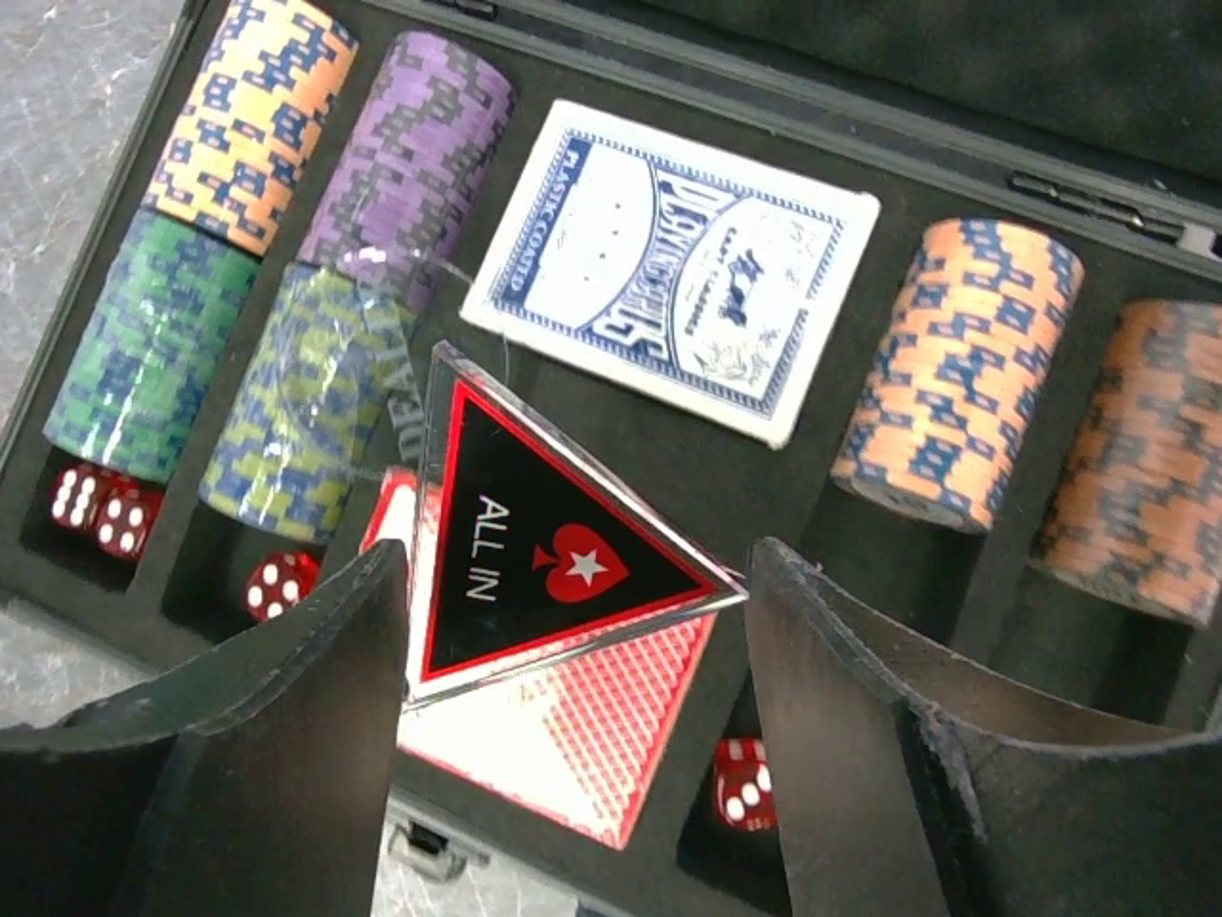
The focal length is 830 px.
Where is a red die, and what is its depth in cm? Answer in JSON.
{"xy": [743, 791], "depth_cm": 20.8}
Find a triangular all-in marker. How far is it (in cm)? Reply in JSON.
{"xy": [568, 574], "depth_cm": 14.3}
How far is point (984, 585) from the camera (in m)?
0.199
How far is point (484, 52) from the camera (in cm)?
23.0
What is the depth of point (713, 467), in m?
0.210
